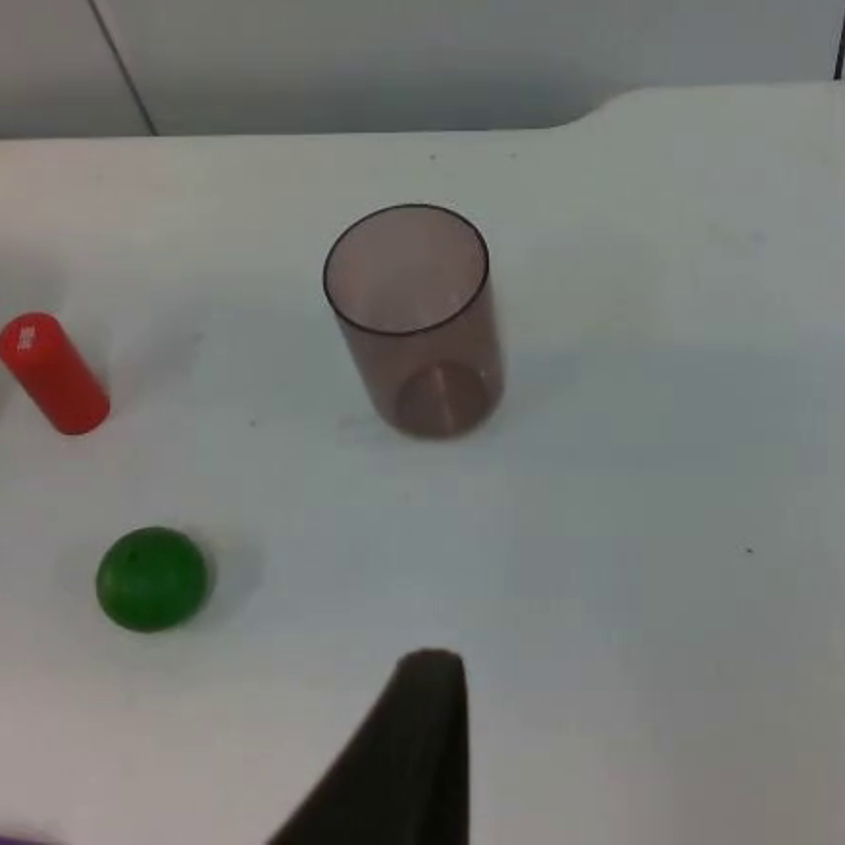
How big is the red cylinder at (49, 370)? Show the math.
Actual size ≈ 6.6 cm
Endpoints: (15, 320), (90, 430)
Apparent size = sqrt((90 - 15)^2 + (430 - 320)^2) = 133 px
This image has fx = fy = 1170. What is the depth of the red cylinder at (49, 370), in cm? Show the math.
Depth = focal length * actual size / apparent size = 1170 * 6.6 / 133 = 58.1 cm
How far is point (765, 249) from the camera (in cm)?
60.1
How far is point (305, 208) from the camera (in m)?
0.651
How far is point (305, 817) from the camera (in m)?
0.085
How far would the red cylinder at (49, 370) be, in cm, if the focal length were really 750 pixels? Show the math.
Depth = focal length * actual size / apparent size = 750 * 6.6 / 133 = 37.2 cm
